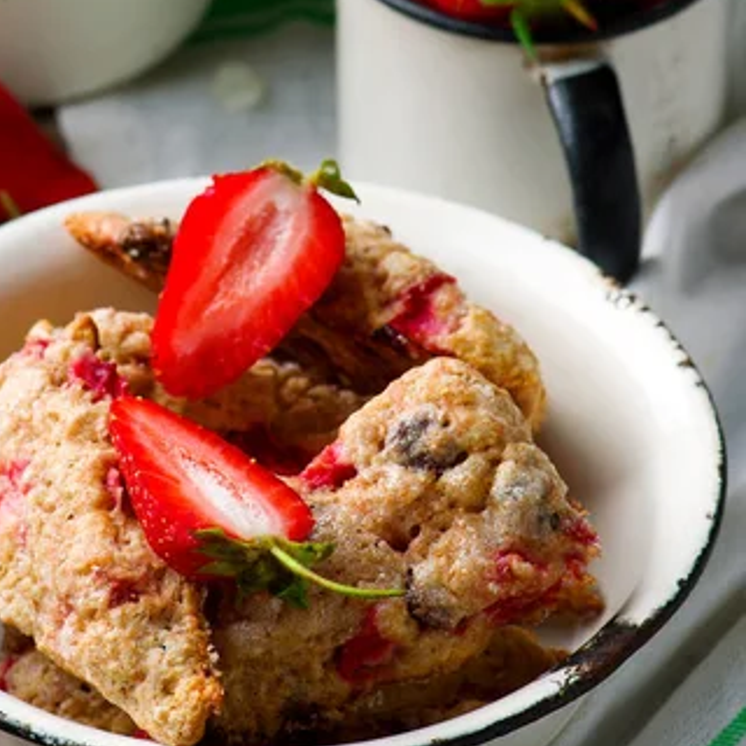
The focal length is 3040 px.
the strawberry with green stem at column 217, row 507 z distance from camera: 454 mm
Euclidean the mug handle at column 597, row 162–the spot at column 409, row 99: 43 mm
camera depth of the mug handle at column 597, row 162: 563 mm
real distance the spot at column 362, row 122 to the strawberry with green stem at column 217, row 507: 165 mm
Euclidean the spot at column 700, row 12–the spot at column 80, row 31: 142 mm
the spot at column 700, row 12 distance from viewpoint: 574 mm
